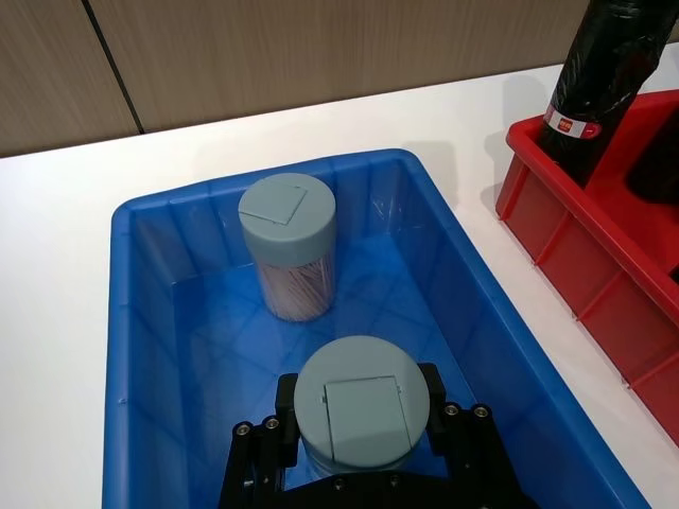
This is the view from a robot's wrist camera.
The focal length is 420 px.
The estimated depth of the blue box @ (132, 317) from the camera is 0.18m.
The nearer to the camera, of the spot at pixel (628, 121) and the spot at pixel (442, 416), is the spot at pixel (442, 416).
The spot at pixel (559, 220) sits 0.26m from the camera.
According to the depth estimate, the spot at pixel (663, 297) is 0.19m from the camera.
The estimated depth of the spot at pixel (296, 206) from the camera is 0.21m.
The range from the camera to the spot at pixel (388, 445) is 0.15m.
